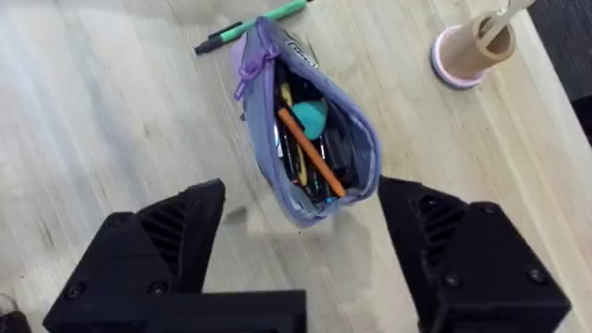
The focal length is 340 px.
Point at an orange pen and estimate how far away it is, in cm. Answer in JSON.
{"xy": [311, 152], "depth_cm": 35.2}
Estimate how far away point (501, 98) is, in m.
0.450
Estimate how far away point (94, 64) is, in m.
0.366
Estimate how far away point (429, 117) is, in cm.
42.8
